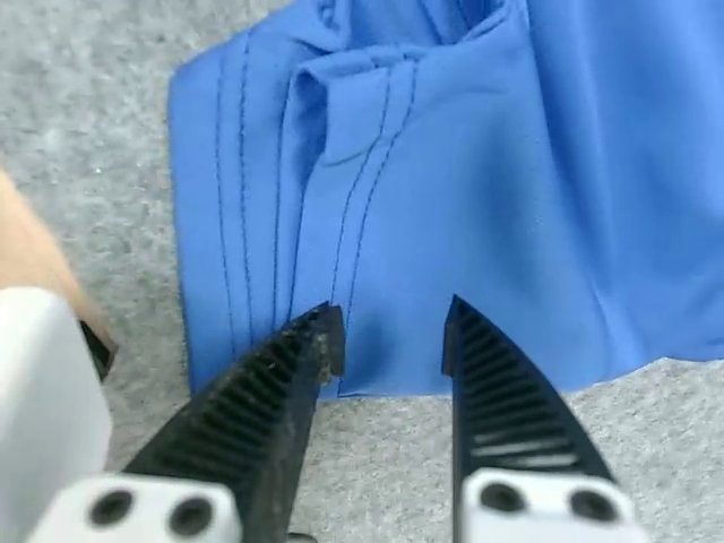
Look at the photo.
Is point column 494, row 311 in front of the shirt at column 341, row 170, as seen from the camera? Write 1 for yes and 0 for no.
0
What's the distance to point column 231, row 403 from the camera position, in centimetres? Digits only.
9.7
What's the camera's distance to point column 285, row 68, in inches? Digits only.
4.5
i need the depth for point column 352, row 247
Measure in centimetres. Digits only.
13.7
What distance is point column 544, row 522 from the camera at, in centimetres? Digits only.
7.0
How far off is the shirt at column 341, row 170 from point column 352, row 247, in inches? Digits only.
0.9
